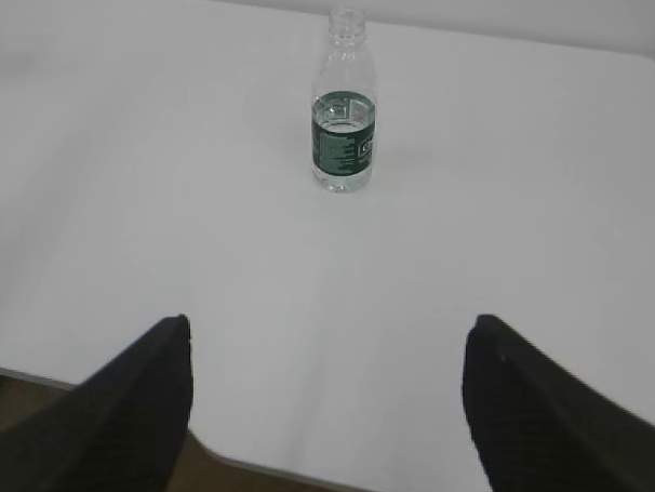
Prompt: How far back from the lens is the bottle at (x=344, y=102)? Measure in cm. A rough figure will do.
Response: 44

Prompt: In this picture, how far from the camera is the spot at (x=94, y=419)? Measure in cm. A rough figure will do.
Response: 8

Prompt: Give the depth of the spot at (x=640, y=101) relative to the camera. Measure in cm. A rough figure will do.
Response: 62

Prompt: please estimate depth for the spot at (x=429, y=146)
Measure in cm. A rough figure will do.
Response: 56

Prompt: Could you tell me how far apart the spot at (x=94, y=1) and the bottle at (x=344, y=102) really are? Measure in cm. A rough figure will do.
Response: 48

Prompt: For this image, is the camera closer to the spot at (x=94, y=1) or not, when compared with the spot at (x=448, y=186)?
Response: nope

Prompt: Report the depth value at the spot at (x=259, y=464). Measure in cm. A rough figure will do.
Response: 36

